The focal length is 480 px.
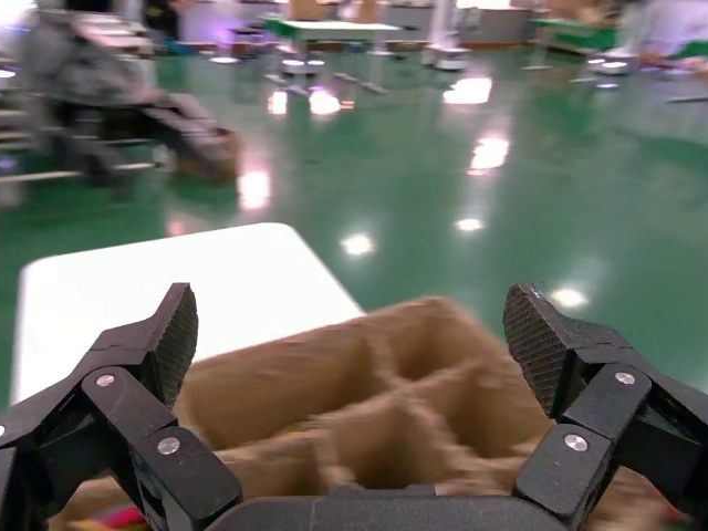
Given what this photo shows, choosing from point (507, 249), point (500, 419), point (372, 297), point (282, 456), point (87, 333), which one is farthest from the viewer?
point (507, 249)

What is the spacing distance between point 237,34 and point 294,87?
1061 millimetres

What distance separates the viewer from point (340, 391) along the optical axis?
0.50 metres

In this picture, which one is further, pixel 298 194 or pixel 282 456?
pixel 298 194

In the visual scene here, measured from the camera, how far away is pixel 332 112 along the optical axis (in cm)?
402.4

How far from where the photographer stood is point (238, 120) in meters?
3.70

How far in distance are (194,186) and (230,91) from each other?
6.780 feet

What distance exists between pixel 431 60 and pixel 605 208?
3776 mm

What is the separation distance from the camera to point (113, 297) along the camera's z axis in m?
0.86

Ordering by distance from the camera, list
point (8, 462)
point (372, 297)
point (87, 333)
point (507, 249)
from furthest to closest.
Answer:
point (507, 249), point (372, 297), point (87, 333), point (8, 462)

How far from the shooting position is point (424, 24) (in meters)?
5.88

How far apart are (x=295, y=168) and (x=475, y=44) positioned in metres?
4.17

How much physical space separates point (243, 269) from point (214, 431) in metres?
0.56

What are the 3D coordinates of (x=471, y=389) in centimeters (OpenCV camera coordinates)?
(11.3, 12.1, 47.6)

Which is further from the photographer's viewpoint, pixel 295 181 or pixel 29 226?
pixel 295 181

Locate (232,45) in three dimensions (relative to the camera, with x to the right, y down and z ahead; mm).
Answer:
(-1288, -2331, 5040)

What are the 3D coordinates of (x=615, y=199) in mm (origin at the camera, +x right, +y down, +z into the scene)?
(1511, -382, 2912)

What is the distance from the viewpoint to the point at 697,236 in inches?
102.28

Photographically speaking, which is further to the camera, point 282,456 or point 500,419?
point 500,419

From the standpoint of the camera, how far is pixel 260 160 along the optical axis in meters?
3.05

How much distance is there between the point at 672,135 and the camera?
4060 millimetres

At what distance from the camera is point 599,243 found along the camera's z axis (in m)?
2.43

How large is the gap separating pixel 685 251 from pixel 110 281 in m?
2.59
